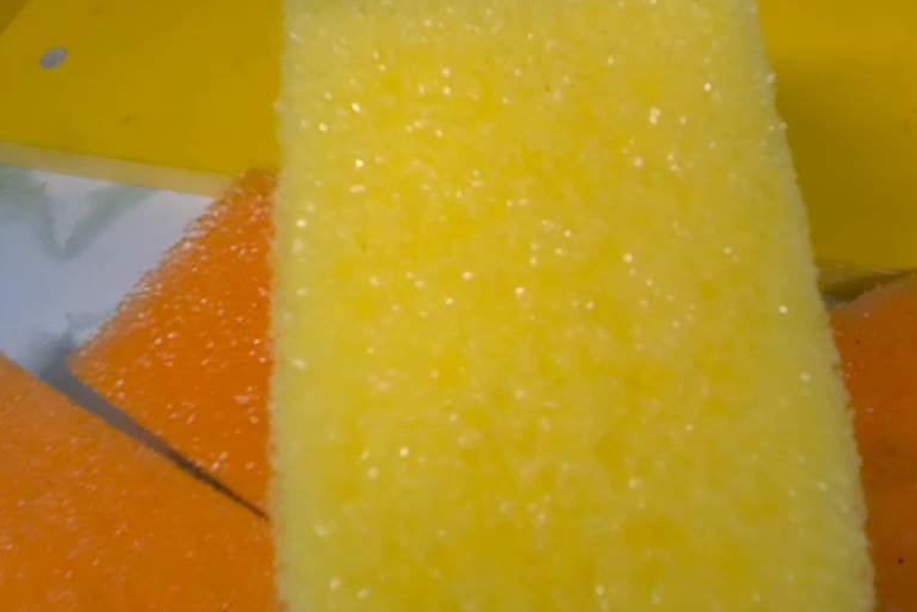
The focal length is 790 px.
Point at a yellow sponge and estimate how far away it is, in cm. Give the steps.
Pixel: (572, 554)
Endpoints: (275, 479), (845, 412)
Span in pixels = √((845 − 275)² + (479 − 412)²) = 574 px
Physical span ≈ 6.7 cm
Depth = focal length × physical span / span in pixels = 790 × 6.7 / 574 = 9.2 cm
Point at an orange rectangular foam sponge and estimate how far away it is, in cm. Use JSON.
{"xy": [28, 598], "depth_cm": 17.4}
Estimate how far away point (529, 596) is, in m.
0.085
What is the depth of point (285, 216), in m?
0.107
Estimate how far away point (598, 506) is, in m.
0.088
